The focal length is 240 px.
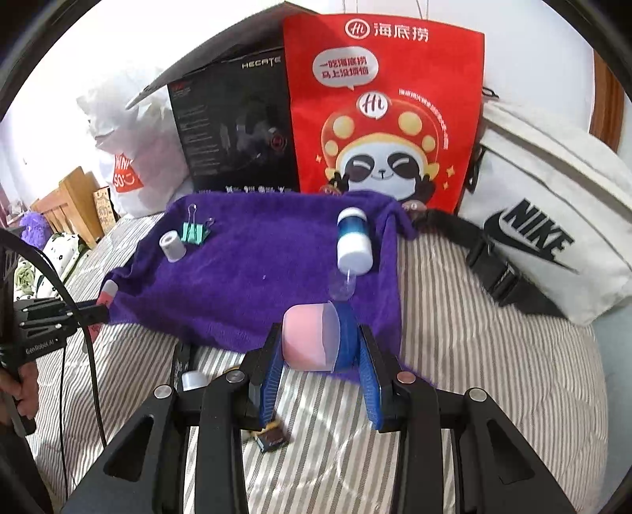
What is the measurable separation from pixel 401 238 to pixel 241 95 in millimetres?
292

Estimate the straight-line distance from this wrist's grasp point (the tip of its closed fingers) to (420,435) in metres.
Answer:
0.08

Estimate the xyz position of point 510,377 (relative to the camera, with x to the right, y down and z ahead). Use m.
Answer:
(0.180, 0.104, 0.160)

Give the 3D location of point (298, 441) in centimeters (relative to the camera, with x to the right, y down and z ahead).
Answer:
(-1.7, 13.2, 15.0)

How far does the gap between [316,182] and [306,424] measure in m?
0.29

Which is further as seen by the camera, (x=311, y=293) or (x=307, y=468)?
(x=311, y=293)

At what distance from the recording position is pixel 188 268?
0.906ft

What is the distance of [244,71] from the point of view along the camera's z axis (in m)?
0.23

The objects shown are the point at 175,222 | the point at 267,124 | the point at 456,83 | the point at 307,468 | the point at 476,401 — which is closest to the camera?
the point at 476,401

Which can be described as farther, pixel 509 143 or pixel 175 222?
pixel 175 222

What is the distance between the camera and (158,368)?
190mm

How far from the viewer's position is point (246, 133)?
0.30 m

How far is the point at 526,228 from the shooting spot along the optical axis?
203mm

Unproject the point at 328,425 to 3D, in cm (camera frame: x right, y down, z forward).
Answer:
(0.5, 12.0, 15.8)

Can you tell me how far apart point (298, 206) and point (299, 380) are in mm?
217

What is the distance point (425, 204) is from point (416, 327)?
17.5cm

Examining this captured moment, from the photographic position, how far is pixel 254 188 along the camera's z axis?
37.0cm

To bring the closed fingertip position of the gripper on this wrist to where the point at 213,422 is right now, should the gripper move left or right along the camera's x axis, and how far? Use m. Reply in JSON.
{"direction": "left", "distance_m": 0.031}

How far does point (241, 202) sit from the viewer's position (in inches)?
12.93

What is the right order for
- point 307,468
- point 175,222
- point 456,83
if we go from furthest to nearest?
point 175,222 > point 456,83 > point 307,468

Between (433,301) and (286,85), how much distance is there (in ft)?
1.01

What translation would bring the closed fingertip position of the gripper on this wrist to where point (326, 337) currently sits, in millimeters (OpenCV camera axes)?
(1, -5, -24)

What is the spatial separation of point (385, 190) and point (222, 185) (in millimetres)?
269

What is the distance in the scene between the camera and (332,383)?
182mm

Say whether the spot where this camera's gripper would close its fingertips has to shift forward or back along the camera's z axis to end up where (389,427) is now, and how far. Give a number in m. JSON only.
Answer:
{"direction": "back", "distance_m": 0.067}

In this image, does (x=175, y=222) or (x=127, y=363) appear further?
(x=175, y=222)

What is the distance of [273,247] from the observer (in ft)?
0.96
